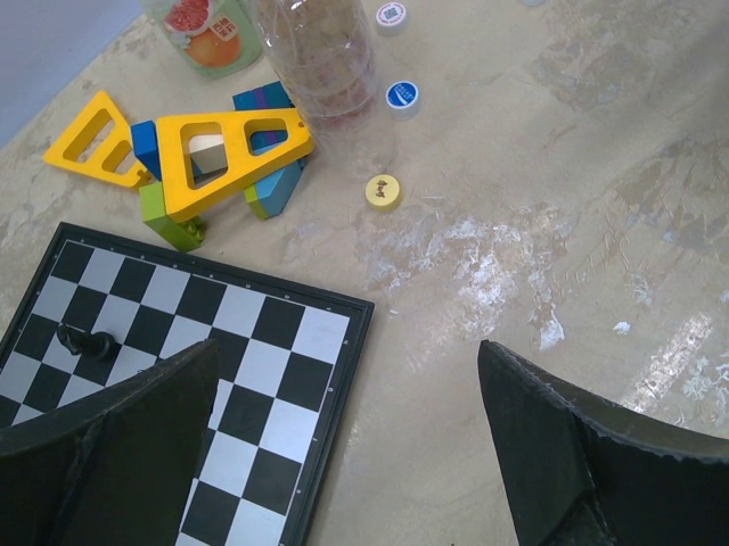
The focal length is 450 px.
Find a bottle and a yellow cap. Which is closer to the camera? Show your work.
Bottle: at (317, 40), depth ≈ 23.6 cm
Yellow cap: at (383, 193), depth ≈ 36.3 cm
Depths: 23.6 < 36.3
Closer to the camera: bottle
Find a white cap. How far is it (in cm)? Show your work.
Position in the image: (391, 17)
Endpoints: (376, 19), (406, 19)
Span in pixels = 406 - 376 = 30 px
Physical span ≈ 2.8 cm
Distance from the camera = focal length × physical span / span in pixels = 450 × 2.8 / 30 = 42.0 cm
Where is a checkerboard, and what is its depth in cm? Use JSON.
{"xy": [289, 338], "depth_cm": 33.3}
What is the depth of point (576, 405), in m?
0.088
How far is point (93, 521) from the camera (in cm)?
8.0
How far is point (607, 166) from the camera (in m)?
0.343
